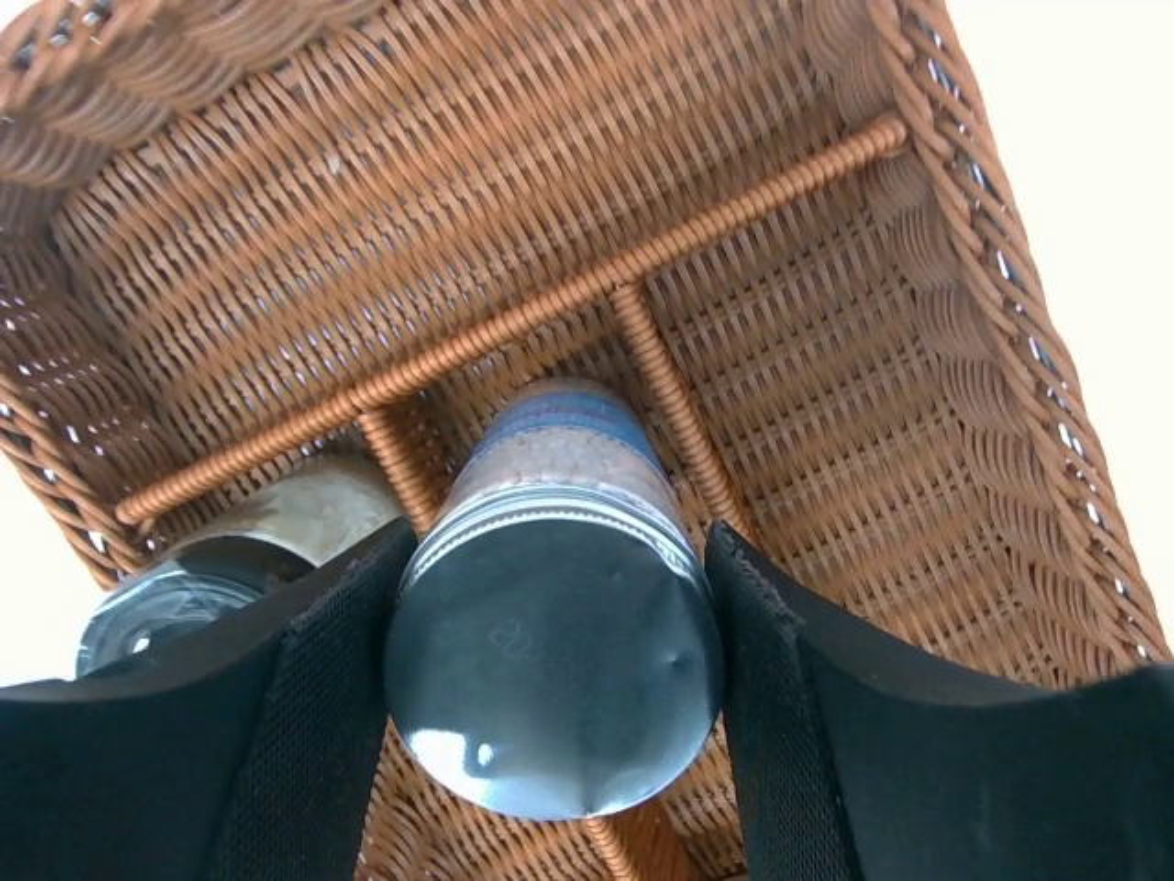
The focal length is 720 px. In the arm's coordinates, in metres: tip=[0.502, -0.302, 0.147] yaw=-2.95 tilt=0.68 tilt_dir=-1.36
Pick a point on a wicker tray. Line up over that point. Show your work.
Wicker tray: pixel (307, 224)
Spot straight below the gripper: (557, 527)
Offset right in the image ≈ -0.093 m
Offset up in the image ≈ 0.071 m
Image right, in the arm's axes = (cos(yaw), sin(yaw)) = (cos(-2.95), sin(-2.95)) = (-0.982, -0.190)
Image up, in the arm's axes = (-sin(yaw), cos(yaw)) = (0.190, -0.982)
Move = offset right × image right + offset up × image up = -0.093 × (-0.982, -0.190) + 0.071 × (0.190, -0.982) = (0.105, -0.052) m
New position = tip + move = (0.502, -0.302) + (0.105, -0.052) = (0.607, -0.354) m
Distance to move = √(0.105² + (-0.052)²) = 0.117 m
Lined up already (within 0.02 m)? 0.117 ≥ 0.02, so no
